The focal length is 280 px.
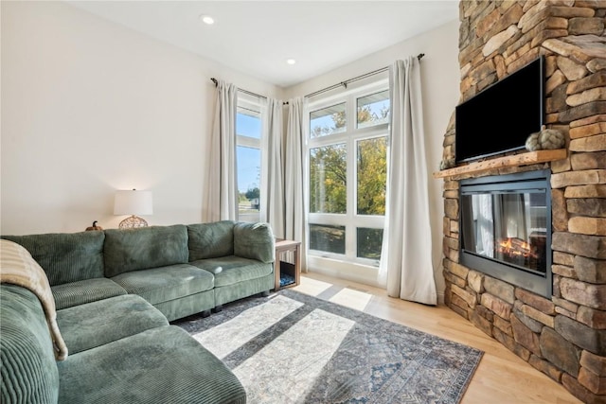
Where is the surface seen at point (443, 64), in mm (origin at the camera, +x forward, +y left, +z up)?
(2877, -1453, 1419)

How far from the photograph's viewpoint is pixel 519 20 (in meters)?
1.99

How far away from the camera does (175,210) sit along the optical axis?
3.37m

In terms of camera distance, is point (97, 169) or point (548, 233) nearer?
point (548, 233)

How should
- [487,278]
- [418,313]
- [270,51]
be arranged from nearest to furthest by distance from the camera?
[487,278], [418,313], [270,51]

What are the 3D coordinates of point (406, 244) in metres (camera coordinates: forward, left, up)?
(2.98, -1.11, -0.46)

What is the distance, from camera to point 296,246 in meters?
3.48

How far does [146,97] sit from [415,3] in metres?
2.92

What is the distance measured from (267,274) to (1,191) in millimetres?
2402

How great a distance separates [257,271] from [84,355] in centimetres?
179

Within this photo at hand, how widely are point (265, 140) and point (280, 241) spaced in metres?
1.58

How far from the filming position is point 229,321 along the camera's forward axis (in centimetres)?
243

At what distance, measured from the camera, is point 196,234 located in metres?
3.02

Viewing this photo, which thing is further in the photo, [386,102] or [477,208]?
[386,102]

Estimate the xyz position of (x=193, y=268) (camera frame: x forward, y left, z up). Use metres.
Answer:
(2.61, 1.03, -0.62)

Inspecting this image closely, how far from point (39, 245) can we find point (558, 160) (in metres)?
3.62

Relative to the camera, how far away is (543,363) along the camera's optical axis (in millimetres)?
1746

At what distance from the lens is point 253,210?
4191mm

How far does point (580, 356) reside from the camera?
1551 millimetres

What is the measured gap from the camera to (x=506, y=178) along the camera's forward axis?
2.07 meters

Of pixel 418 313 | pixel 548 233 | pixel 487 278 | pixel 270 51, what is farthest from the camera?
pixel 270 51

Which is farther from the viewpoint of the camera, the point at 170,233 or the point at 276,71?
the point at 276,71

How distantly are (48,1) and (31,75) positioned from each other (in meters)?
0.71
